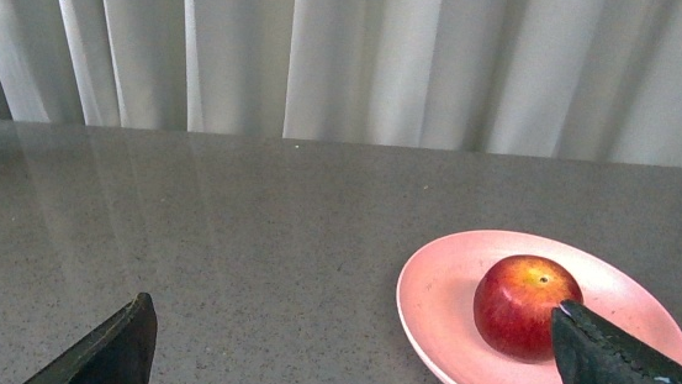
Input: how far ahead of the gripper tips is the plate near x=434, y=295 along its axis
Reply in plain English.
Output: The plate: 0.272 m.
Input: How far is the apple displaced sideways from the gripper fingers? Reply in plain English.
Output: About 0.149 m right, I think.
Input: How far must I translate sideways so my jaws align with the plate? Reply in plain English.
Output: Approximately 0.111 m right.
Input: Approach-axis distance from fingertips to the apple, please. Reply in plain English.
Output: 0.203 m or so.
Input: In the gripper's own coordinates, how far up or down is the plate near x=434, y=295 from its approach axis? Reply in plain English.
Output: Move 0.221 m down.
